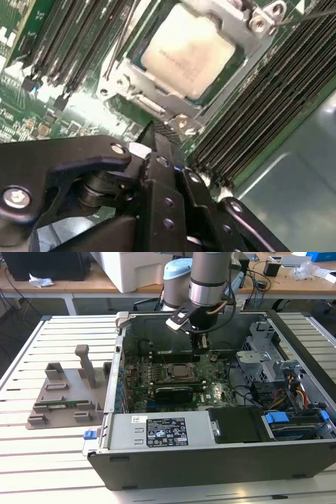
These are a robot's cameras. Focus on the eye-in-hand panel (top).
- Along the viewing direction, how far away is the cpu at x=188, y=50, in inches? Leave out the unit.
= 6.7
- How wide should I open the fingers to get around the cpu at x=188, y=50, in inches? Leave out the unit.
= 1.7
